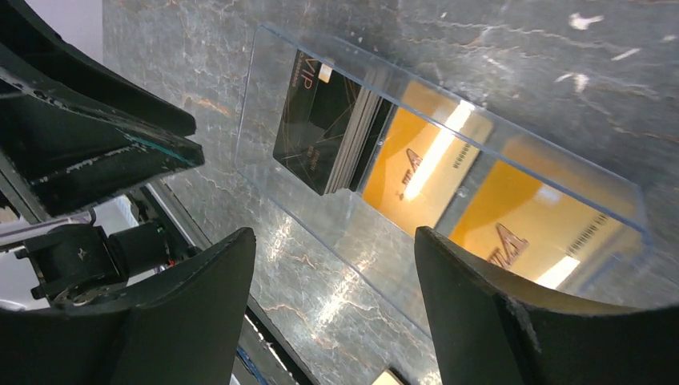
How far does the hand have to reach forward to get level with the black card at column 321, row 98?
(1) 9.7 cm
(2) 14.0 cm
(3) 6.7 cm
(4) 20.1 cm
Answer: 1
